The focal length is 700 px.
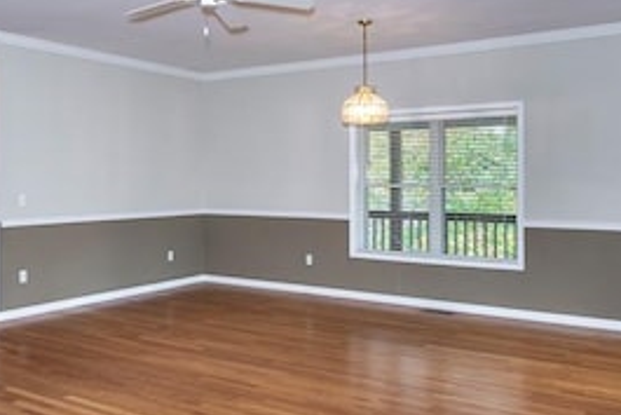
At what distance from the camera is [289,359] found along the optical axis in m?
5.14

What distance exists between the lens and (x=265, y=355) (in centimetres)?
525

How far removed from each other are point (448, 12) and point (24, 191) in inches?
159

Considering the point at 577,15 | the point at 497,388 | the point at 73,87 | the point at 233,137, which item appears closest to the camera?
the point at 497,388

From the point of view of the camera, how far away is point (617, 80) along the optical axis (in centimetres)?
604

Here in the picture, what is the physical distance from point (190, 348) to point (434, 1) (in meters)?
3.16

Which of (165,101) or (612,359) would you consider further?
(165,101)

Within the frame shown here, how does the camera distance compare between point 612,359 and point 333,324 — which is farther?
point 333,324

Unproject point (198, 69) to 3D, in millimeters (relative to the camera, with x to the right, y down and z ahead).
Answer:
(-1313, -1600, 7989)

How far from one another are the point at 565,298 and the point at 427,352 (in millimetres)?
1720

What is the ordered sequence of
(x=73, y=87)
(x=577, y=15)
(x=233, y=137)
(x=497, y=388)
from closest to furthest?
(x=497, y=388)
(x=577, y=15)
(x=73, y=87)
(x=233, y=137)

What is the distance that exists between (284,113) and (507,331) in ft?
11.1

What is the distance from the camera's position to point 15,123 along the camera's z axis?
20.3 ft

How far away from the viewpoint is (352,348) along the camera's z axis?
549 centimetres

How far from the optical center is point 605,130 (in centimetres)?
612

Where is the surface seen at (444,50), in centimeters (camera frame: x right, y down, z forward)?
(127, -152, 680)

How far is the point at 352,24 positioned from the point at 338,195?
2.26 metres

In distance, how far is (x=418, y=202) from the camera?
719cm

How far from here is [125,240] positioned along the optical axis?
741 centimetres

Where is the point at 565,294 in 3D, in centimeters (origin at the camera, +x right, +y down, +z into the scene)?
(223, 76, 637)

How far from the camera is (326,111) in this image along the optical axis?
7.59m

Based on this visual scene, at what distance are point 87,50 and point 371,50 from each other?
281cm

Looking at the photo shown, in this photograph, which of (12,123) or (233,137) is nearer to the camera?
(12,123)
